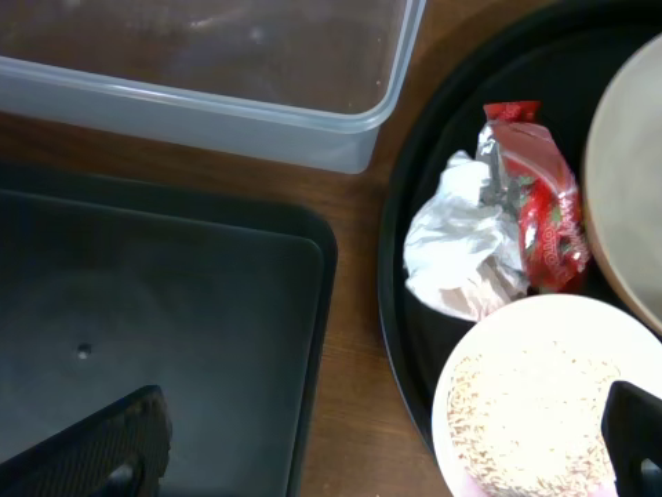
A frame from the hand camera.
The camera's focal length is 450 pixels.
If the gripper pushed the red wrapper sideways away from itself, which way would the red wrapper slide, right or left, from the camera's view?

right

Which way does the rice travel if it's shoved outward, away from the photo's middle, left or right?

right

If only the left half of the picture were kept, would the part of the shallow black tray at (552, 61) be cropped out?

yes

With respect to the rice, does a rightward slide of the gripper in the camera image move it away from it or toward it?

toward it

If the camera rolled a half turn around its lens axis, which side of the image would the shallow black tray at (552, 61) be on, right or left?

left

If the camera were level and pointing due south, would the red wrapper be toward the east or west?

west

